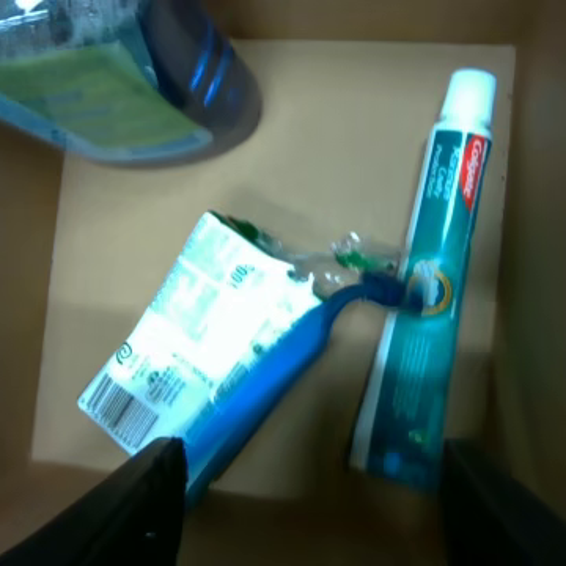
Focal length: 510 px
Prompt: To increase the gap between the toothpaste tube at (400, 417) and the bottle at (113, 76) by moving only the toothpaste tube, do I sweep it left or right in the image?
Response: right

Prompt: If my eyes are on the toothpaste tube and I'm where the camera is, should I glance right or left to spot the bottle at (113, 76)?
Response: left

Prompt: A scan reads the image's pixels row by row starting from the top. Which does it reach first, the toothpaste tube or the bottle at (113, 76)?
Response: the bottle

